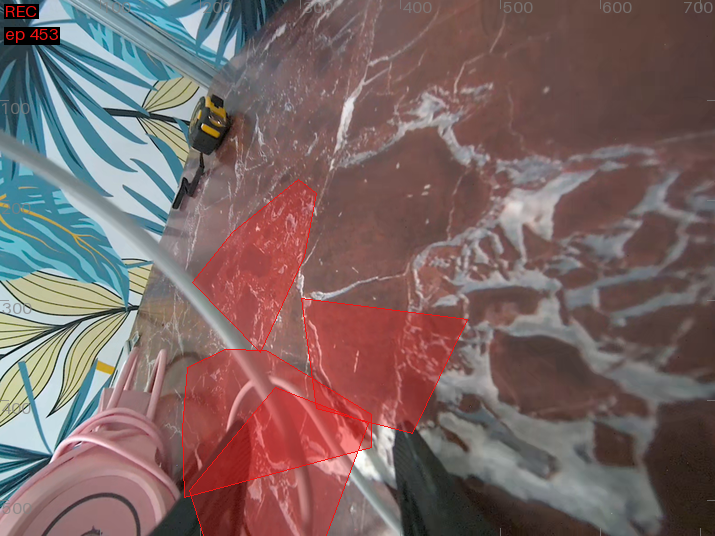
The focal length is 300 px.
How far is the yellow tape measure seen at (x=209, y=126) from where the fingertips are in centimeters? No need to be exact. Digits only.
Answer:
37
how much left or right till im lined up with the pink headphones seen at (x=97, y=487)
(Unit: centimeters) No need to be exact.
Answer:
left: 14
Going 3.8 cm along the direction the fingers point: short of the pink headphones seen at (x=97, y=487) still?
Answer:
Yes
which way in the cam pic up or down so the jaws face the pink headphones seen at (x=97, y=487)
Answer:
down
